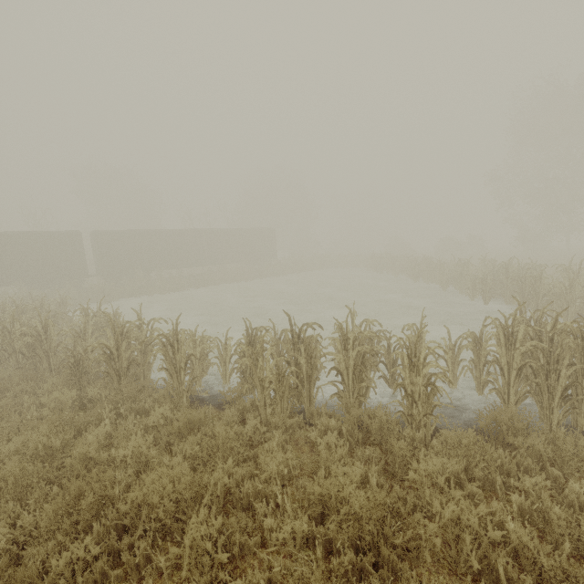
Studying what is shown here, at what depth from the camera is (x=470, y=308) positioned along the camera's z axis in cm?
1330

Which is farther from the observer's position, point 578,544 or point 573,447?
point 573,447

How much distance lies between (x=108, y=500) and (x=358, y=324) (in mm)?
10820

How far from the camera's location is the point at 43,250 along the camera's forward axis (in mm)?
21859

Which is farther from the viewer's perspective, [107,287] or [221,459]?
[107,287]

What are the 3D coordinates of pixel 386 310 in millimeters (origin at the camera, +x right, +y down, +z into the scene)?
(4756, 942, 14703)

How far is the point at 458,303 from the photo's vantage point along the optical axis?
14492 mm

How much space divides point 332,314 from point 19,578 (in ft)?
44.3

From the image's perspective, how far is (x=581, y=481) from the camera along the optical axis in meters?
3.55

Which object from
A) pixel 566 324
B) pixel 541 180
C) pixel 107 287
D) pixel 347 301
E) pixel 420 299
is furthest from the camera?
pixel 541 180

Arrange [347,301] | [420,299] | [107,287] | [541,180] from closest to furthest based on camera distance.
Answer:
[420,299], [347,301], [107,287], [541,180]

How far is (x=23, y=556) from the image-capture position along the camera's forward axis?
3.30 meters

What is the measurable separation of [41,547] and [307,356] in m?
4.09

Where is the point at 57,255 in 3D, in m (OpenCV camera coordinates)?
(-17.97, -2.84, 22.42)

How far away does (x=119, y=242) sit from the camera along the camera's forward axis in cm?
2502

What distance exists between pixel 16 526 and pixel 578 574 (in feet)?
18.2

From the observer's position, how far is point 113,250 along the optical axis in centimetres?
2480

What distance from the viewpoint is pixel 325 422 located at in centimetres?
479

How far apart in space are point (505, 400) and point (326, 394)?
3.35 meters

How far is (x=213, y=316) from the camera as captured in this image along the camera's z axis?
17.3 m

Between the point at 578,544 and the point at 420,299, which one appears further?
the point at 420,299
